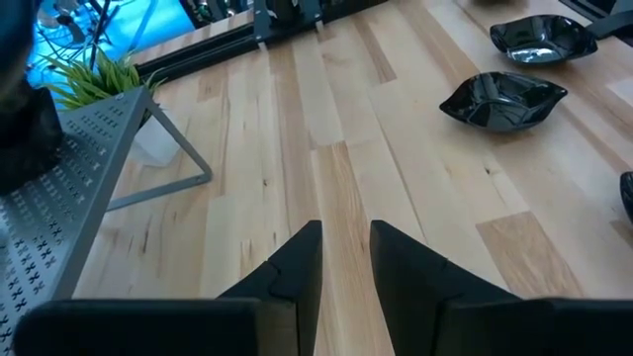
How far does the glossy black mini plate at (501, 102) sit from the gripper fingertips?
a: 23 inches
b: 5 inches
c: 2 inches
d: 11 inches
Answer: d
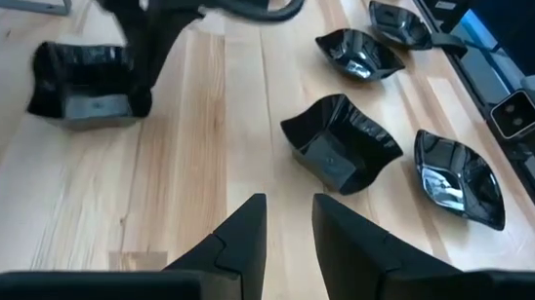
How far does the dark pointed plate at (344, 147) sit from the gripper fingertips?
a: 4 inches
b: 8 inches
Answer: b
